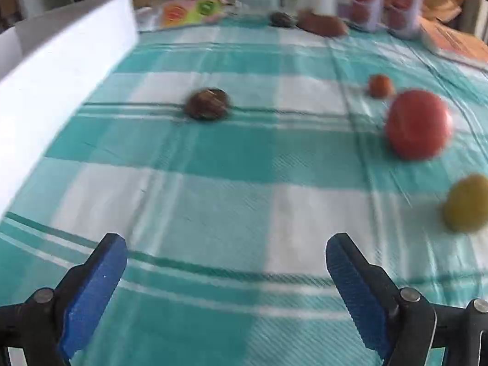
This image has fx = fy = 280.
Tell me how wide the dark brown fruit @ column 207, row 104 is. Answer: Approximately 4.8cm
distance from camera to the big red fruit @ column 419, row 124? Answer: Approximately 19.4cm
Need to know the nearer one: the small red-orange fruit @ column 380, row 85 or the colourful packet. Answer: The small red-orange fruit
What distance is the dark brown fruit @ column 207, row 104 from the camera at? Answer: Approximately 27.5cm
